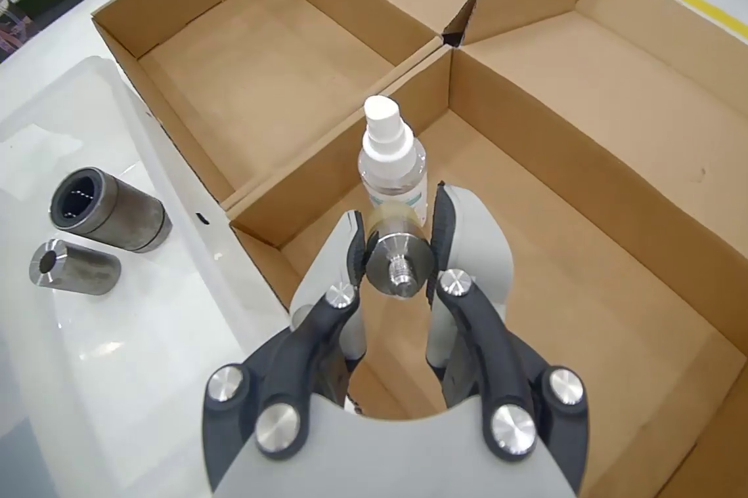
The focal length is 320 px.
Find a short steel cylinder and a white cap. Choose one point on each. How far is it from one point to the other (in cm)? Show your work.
Short steel cylinder: pixel (92, 204), depth ≈ 21.7 cm
White cap: pixel (389, 139), depth ≈ 14.7 cm
Offset in the image plane ≈ 22.0 cm
Depth offset = 21.7 - 14.7 = 7.0 cm
Straight-line distance = √(offset in the image plane² + depth offset²) = √(22.0² + 7.0²) = 23.1 cm
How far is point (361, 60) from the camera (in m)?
0.330
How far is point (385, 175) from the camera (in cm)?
16.5
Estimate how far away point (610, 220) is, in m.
0.232
